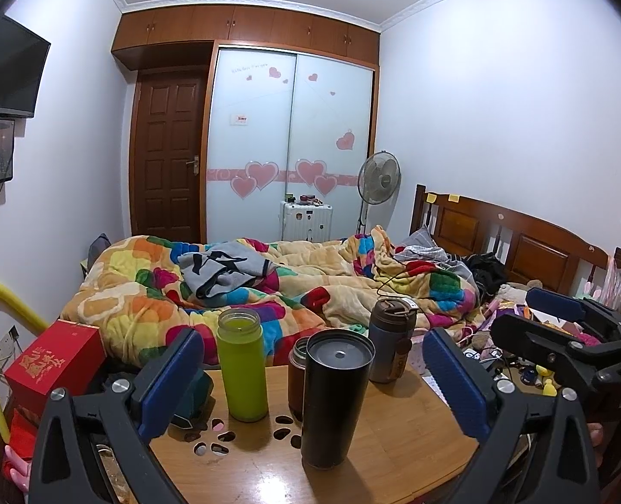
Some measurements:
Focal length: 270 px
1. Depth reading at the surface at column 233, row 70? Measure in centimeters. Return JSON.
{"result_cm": 180.6}
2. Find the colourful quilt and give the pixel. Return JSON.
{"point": [271, 287]}
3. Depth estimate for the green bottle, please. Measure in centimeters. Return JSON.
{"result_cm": 30.9}
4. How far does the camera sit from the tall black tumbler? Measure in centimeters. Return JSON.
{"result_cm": 21.2}
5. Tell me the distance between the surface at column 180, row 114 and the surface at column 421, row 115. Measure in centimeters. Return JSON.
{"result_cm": 231.2}
